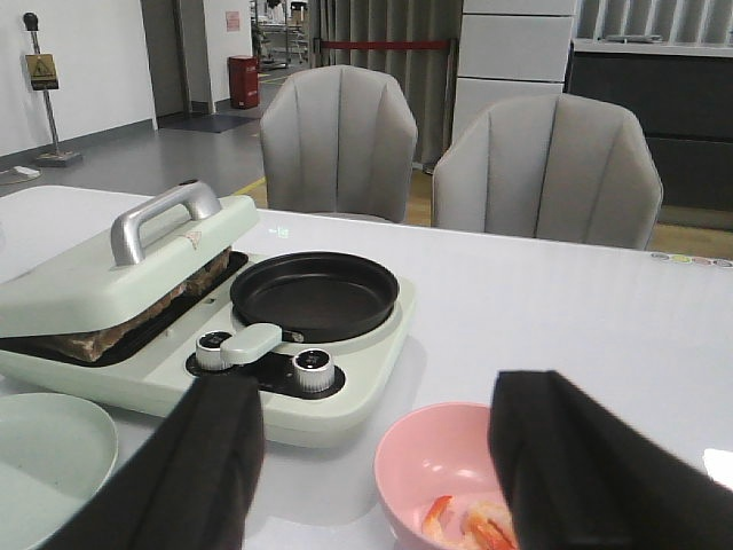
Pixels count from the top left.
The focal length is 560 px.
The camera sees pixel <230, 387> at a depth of 0.098m.
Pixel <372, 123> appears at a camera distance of 1.772m.
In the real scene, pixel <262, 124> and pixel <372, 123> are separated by 0.340m, point to point.
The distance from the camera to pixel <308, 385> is 0.428m.
